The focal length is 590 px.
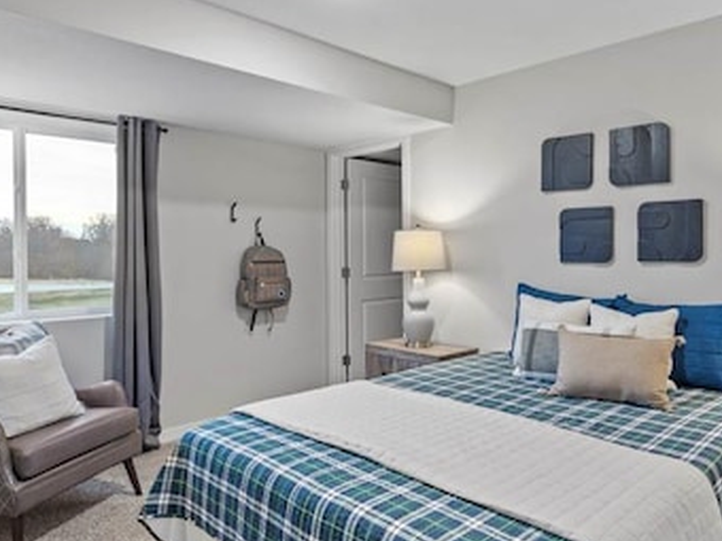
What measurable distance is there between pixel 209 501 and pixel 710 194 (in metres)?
2.63

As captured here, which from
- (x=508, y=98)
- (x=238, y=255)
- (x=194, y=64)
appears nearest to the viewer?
(x=194, y=64)

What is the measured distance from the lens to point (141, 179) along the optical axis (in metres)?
3.86

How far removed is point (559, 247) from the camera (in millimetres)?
3394

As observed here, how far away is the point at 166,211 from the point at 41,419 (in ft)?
5.41

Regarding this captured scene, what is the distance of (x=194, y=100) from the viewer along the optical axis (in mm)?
3398

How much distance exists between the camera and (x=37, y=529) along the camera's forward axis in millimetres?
2845

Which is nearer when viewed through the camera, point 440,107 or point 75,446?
point 75,446

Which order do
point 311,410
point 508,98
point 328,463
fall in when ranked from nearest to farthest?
point 328,463, point 311,410, point 508,98

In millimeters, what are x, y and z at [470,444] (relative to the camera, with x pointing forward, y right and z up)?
(1860, 357, -563)

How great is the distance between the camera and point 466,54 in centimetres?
333

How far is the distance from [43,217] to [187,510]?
2428mm

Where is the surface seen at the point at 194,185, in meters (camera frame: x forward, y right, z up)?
(4.19, -1.12, 0.58)

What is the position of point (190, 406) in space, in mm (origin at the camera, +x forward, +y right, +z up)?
(4207, -1169, -950)

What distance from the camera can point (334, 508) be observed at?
151cm

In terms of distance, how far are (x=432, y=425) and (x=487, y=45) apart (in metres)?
2.15

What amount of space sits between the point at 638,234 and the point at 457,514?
2.21m

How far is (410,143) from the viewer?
4268 mm

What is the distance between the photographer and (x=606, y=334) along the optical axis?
8.04 ft

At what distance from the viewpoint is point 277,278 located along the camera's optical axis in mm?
4542

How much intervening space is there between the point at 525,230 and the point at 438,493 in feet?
7.77

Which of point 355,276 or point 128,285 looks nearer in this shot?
point 128,285

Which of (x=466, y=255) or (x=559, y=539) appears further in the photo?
(x=466, y=255)
